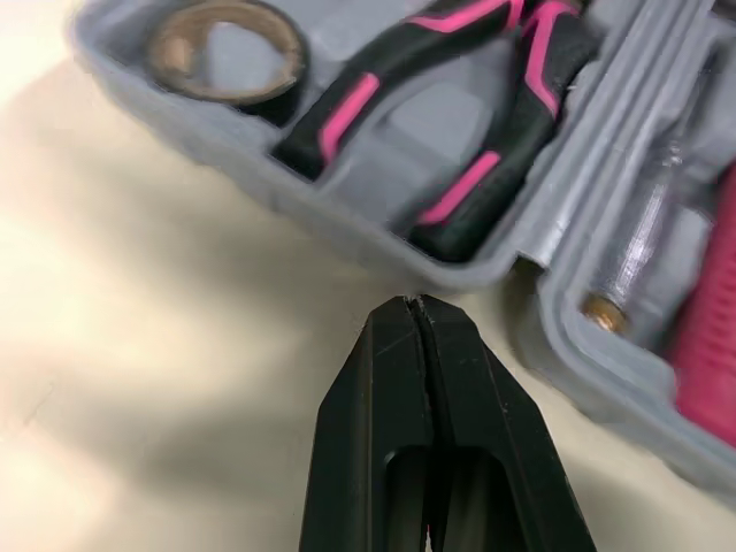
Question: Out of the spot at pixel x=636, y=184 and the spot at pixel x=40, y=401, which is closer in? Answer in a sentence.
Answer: For the spot at pixel x=636, y=184 versus the spot at pixel x=40, y=401, closer to the camera is the spot at pixel x=40, y=401.

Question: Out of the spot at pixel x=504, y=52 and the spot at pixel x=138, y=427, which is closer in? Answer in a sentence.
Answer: For the spot at pixel x=504, y=52 versus the spot at pixel x=138, y=427, closer to the camera is the spot at pixel x=138, y=427.

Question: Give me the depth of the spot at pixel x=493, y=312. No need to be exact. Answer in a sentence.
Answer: Seen from the camera, the spot at pixel x=493, y=312 lies at a depth of 11 centimeters.

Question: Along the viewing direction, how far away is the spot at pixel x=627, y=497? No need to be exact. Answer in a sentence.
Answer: The z-distance from the camera to the spot at pixel x=627, y=497 is 10 centimeters.

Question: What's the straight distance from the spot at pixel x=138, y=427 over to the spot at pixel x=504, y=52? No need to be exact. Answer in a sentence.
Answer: The distance separating the spot at pixel x=138, y=427 and the spot at pixel x=504, y=52 is roughly 14 centimeters.

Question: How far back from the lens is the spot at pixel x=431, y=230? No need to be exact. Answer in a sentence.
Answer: The photo places the spot at pixel x=431, y=230 at a depth of 11 centimeters.

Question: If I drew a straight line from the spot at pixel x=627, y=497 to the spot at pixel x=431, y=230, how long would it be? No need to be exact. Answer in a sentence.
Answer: As the crow flies, the spot at pixel x=627, y=497 to the spot at pixel x=431, y=230 is 7 centimeters.

